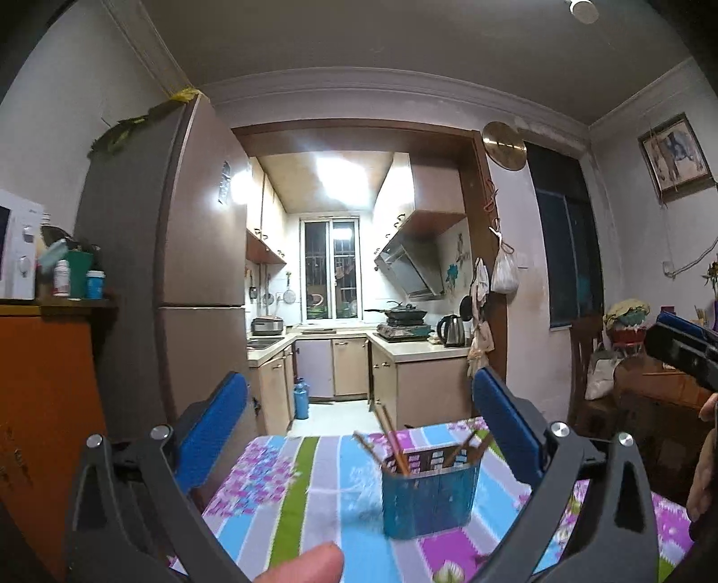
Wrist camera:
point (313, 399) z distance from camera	2935 millimeters
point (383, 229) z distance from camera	2652 millimeters
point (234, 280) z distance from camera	1023 millimeters
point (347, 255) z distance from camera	3627 millimeters
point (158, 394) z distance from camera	571 millimeters
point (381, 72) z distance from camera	1311 millimeters
